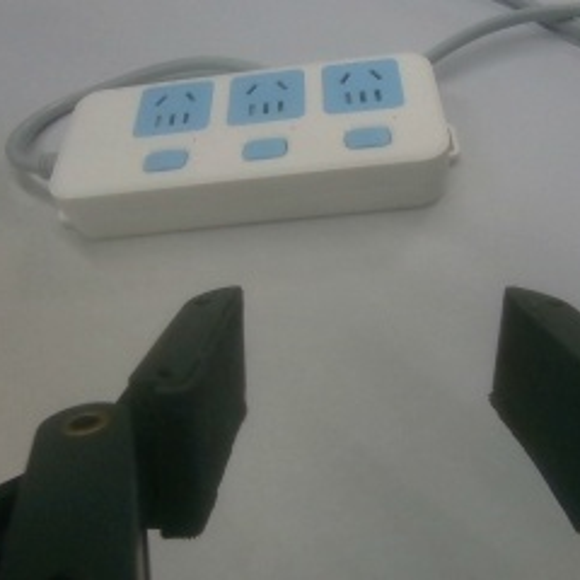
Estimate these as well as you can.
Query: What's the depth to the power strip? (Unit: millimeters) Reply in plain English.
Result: That's 215 mm.
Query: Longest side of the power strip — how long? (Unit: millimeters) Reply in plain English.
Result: My estimate is 166 mm.
